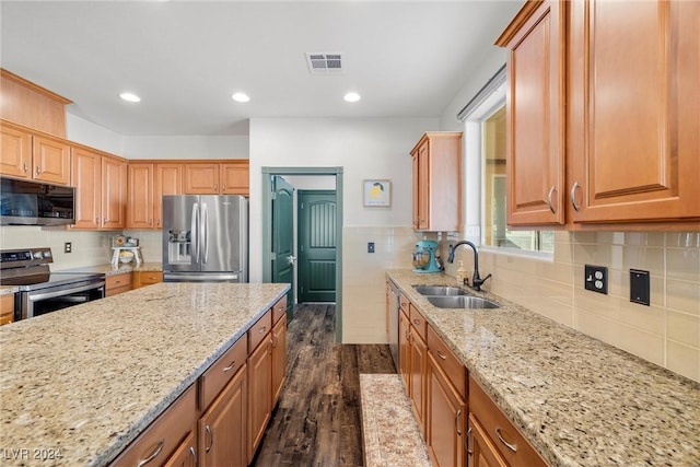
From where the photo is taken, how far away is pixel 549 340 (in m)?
1.20

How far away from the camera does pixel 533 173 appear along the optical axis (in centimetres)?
117

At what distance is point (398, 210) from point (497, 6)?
6.90ft

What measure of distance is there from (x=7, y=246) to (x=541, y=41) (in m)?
4.30

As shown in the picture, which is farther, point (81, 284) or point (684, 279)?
point (81, 284)

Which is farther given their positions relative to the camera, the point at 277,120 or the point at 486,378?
the point at 277,120

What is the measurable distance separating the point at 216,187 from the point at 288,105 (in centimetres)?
150

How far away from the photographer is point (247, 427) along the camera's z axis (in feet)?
4.91

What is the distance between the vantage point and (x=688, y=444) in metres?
0.62

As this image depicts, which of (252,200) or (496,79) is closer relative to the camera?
(496,79)

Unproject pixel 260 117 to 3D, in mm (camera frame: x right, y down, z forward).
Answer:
(-1031, -1341, 3500)

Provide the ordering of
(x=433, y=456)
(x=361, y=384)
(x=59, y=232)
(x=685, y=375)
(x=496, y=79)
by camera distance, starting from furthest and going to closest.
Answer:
1. (x=59, y=232)
2. (x=361, y=384)
3. (x=496, y=79)
4. (x=433, y=456)
5. (x=685, y=375)

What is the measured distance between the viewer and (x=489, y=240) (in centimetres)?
251

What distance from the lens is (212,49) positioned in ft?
7.23

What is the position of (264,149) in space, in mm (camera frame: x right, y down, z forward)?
(-1000, -981, 3525)

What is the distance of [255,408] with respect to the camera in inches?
63.9

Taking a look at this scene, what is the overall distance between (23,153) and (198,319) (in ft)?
9.03

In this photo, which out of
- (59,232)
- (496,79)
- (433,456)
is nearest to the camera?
(433,456)

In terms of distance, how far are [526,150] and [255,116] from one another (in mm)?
3051

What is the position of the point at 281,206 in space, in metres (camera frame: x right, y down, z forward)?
(-0.92, -0.37, 4.06)

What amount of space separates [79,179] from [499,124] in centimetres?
419

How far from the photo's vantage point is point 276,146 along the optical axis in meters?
3.53

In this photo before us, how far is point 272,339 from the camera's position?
1.97 m
